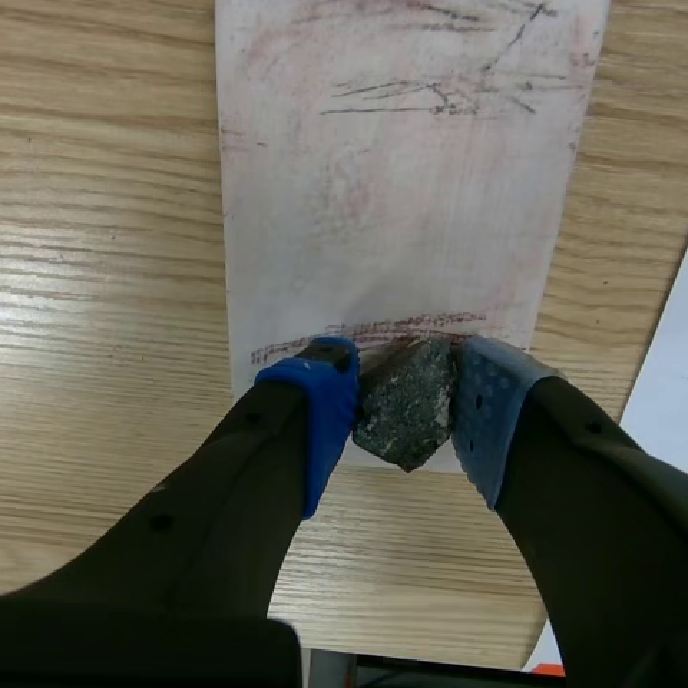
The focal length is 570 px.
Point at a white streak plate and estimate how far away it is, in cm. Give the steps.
Location: (380, 215)
Opposite edges: (222, 198), (565, 198)
Span in the image = 565 - 222 = 343 px
Real span ≈ 6.1 cm
Depth = focal length × real span / span in the image = 570 × 6.1 / 343 = 10.1 cm
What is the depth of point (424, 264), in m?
0.105
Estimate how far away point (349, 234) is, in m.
0.103
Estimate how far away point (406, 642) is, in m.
0.179
